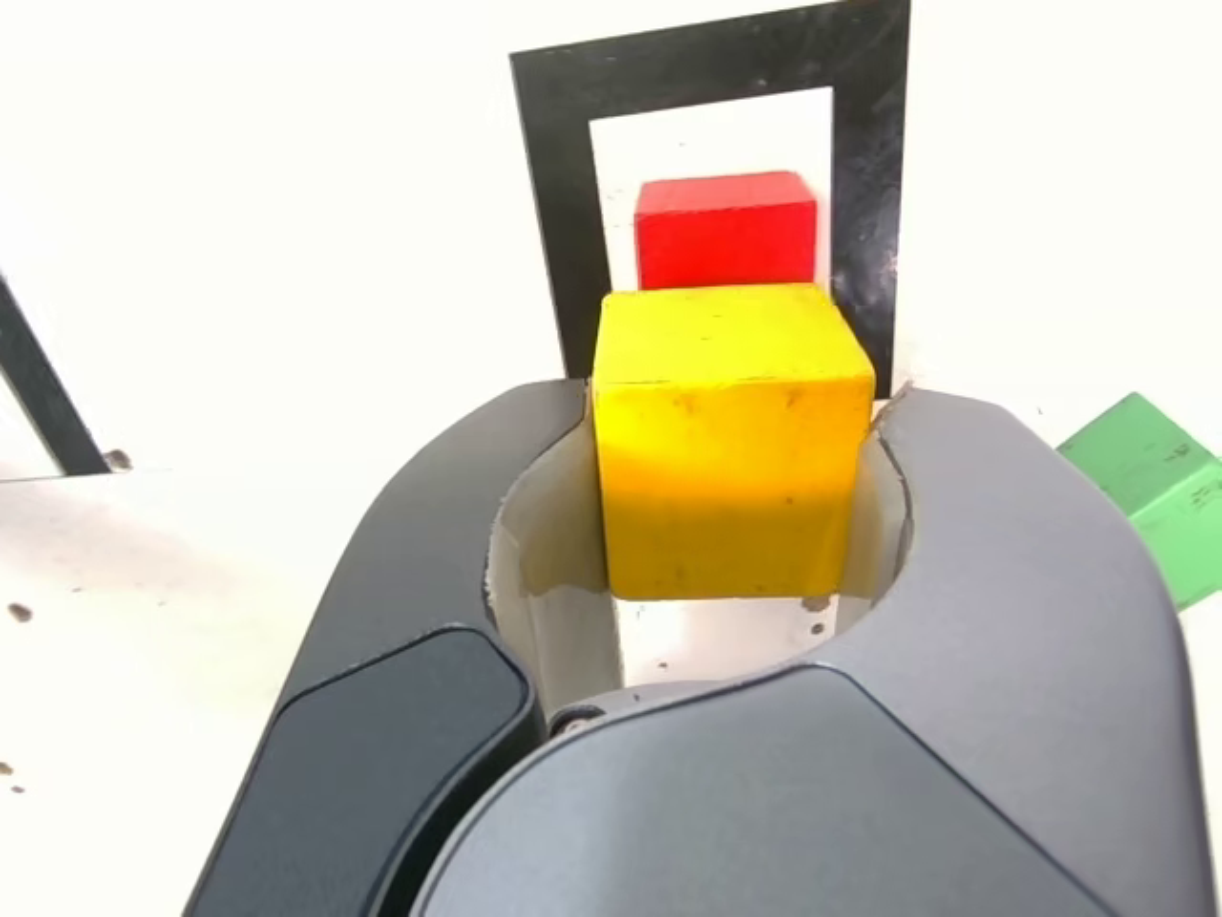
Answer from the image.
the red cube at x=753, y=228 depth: 16.4 centimetres
